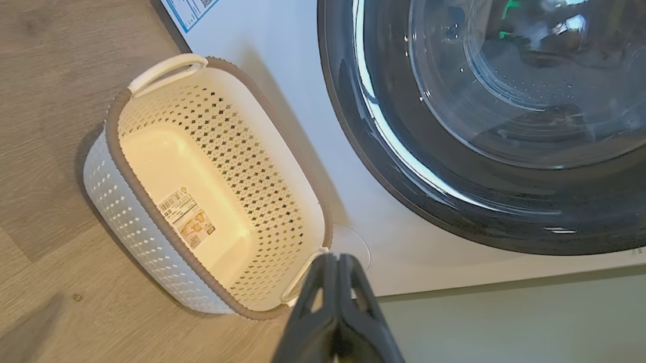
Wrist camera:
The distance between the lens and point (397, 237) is fifty-eight centimetres.
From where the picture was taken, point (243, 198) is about sixty-one centimetres away.
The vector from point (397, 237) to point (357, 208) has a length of eight centimetres.
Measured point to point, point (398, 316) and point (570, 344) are twenty-seven centimetres apart.
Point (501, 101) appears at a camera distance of forty-four centimetres.
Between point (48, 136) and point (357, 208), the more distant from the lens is point (357, 208).
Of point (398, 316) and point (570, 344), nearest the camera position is point (570, 344).
